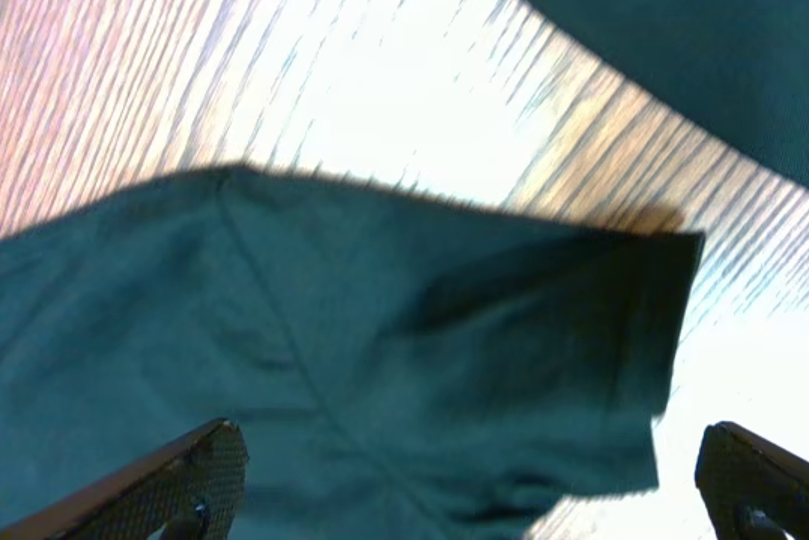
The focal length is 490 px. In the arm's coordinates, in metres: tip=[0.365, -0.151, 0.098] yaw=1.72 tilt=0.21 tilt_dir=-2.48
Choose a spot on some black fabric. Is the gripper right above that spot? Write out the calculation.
Black fabric: pixel (426, 342)
Where the gripper would land: (498, 289)
Offset right in the image ~ -0.030 m
Offset up in the image ~ -0.025 m
Image right, in the arm's axes = (cos(yaw), sin(yaw)) = (cos(1.72), sin(1.72)) = (-0.149, 0.989)
Image up, in the arm's axes = (-sin(yaw), cos(yaw)) = (-0.989, -0.149)
Move = offset right * image right + offset up * image up = -0.030 * (-0.149, 0.989) + (-0.025) * (-0.989, -0.149) = (0.029, -0.026) m
Target = tip + move = (0.365, -0.151) + (0.029, -0.026) = (0.394, -0.177) m
Length of the move = sqrt(0.029**2 + (-0.026)**2) = 0.039 m
Lined up (within 0.02 m)? 0.039 >= 0.02, so no
